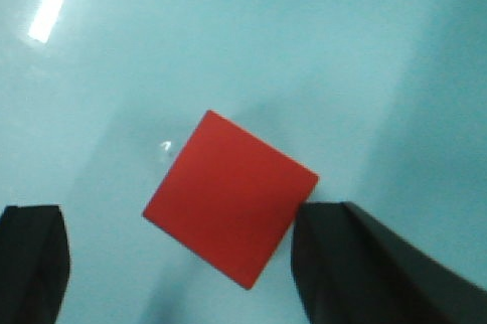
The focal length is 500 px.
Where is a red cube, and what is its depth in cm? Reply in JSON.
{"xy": [231, 196], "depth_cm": 13.4}
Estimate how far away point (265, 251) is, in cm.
13.0
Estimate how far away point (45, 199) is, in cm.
18.7
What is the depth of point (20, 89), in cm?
19.5
